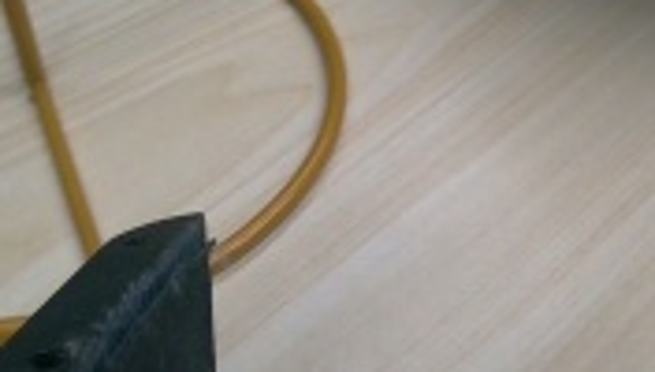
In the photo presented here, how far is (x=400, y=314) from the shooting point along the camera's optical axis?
0.179 meters

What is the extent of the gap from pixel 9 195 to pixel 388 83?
0.103m

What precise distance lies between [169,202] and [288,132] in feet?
0.123

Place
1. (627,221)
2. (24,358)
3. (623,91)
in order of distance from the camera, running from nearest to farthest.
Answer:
1. (24,358)
2. (627,221)
3. (623,91)

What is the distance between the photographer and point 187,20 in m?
0.249

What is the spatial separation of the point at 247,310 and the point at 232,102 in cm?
6.8

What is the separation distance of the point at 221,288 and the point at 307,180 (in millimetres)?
36

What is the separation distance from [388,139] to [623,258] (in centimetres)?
6.8

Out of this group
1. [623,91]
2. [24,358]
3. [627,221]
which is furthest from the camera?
[623,91]

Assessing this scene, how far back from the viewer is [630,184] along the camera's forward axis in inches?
8.16

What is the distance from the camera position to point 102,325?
7.5 centimetres

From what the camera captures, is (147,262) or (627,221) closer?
(147,262)

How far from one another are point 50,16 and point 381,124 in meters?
0.104

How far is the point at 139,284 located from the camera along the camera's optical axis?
0.083 meters

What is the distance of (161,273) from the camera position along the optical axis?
8.7cm

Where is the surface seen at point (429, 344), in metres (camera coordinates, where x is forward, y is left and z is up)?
(0.174, -0.023, -0.035)

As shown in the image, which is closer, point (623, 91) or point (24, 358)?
point (24, 358)

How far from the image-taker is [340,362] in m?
0.171

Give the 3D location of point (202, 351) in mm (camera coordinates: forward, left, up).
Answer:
(98, 15, -20)

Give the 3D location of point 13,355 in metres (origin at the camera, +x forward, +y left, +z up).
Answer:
(0.072, 0.027, -0.015)

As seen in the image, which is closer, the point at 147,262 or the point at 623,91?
the point at 147,262

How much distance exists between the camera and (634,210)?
0.660 ft

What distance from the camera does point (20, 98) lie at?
223 mm
